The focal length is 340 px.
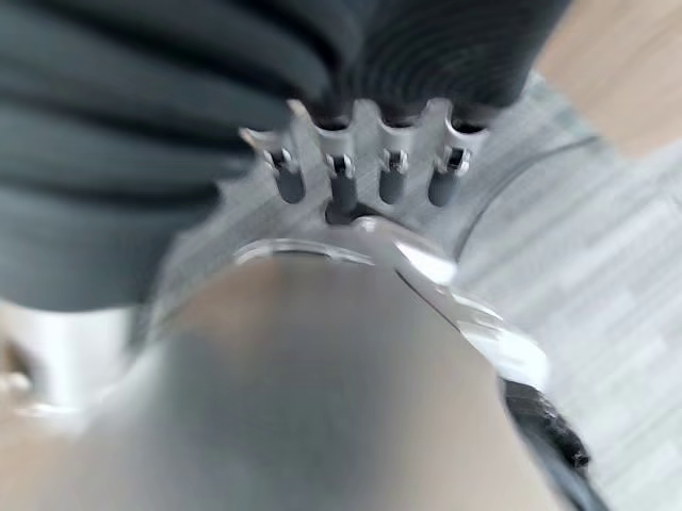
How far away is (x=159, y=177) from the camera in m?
0.068

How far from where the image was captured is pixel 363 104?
0.595m

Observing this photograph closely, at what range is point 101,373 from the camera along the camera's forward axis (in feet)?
0.336

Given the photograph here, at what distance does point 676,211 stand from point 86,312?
0.878m

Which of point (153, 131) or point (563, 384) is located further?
point (563, 384)

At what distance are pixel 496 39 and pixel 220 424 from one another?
0.107 meters

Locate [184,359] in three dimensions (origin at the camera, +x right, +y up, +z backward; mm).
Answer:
(-45, -29, -110)

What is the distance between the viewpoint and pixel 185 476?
3.16 inches

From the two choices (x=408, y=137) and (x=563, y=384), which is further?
(x=563, y=384)

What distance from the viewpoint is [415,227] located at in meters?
0.592

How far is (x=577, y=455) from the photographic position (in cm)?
15.6

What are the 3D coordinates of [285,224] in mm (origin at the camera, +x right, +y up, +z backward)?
(-68, 81, -591)

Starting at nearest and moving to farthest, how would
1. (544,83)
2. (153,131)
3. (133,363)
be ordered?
(153,131) → (133,363) → (544,83)

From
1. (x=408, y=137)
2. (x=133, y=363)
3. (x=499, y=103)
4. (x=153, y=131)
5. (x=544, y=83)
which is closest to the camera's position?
(x=153, y=131)

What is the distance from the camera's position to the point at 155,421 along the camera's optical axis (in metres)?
0.092

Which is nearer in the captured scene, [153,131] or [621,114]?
[153,131]

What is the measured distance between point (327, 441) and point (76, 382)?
0.249 ft

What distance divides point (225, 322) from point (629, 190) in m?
0.768

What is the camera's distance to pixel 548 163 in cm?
59.6

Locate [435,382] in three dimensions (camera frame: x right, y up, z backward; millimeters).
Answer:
(37, -38, -113)

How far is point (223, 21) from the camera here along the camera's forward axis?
0.045m

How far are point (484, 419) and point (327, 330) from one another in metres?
0.058

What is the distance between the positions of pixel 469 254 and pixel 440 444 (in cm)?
55.2
